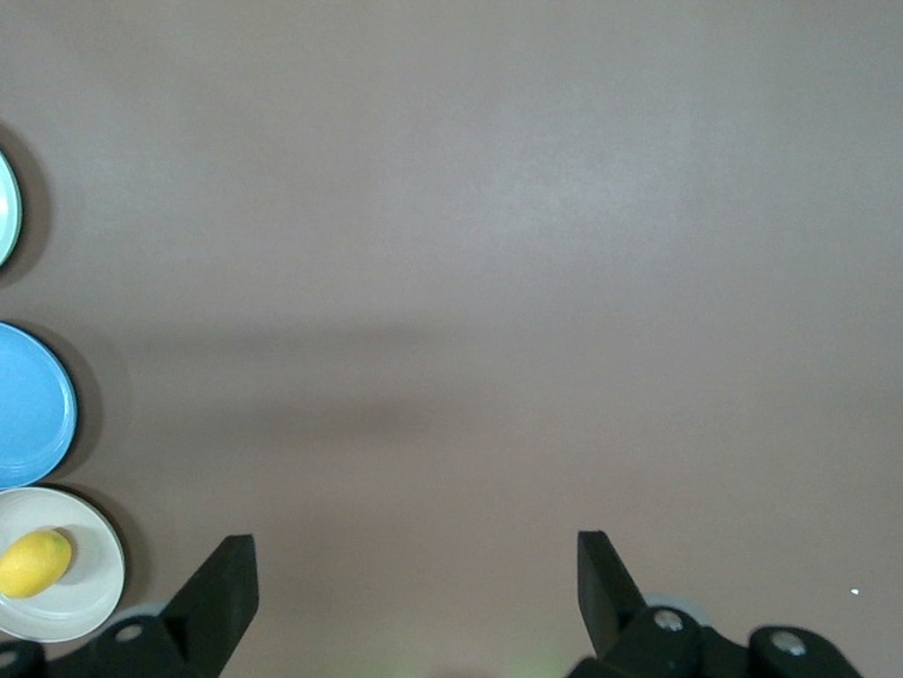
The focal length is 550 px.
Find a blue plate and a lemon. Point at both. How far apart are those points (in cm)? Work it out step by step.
Blue plate: pixel (38, 408), depth ≈ 61.4 cm
Lemon: pixel (35, 561), depth ≈ 59.3 cm
Gap across the image ≈ 16.5 cm
Depth gap = 61.4 - 59.3 = 2.1 cm
Distance = sqrt(gap across the image^2 + depth gap^2) = sqrt(16.5^2 + 2.1^2) = 16.6 cm
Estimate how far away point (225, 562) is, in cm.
13.1
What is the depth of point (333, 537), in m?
0.647
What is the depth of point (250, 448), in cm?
63.1
